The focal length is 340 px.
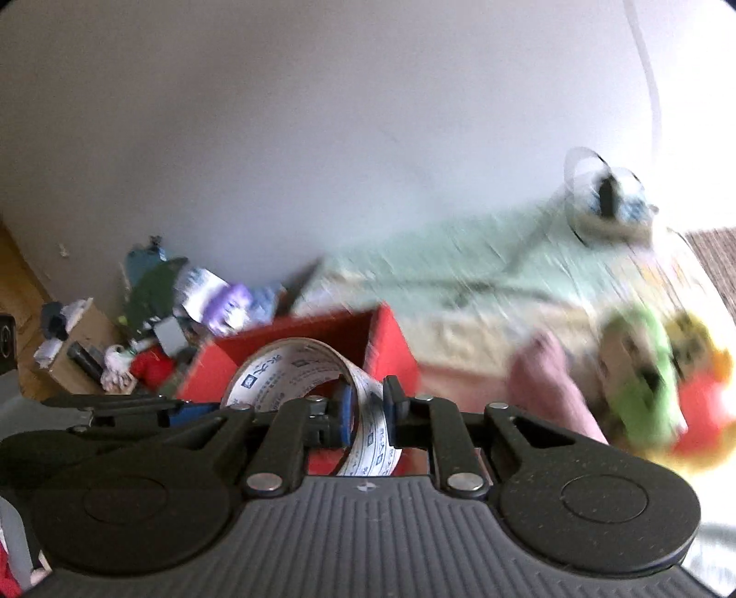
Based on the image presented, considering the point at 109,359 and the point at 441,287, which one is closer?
the point at 441,287

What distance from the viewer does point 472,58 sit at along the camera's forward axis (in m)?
0.468

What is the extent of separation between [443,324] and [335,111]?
45.9cm

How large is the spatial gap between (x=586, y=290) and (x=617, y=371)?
0.236 meters

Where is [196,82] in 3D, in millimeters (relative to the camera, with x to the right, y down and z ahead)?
(-406, -508, 616)

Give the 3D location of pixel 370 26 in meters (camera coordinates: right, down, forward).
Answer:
(0.003, -0.486, 0.473)

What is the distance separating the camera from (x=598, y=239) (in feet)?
1.544

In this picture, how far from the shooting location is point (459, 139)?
579 mm

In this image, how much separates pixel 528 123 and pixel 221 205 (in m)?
0.763

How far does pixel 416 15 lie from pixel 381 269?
0.497 m

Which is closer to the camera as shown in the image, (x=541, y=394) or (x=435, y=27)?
(x=541, y=394)

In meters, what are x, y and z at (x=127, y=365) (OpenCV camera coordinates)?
(-0.684, 0.193, 0.784)

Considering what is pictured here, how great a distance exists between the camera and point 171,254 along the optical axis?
1009 mm

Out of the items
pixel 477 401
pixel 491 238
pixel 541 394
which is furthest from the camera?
pixel 491 238

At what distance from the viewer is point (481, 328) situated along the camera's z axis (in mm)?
452

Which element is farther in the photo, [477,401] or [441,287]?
[441,287]

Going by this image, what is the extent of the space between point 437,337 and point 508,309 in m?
0.109

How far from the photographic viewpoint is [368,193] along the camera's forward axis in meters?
0.710

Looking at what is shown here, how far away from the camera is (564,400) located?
0.658ft

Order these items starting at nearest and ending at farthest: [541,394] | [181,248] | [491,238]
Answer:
[541,394]
[491,238]
[181,248]

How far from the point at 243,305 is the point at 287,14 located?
677mm

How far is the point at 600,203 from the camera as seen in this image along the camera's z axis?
0.448 m

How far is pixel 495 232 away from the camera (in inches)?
24.05
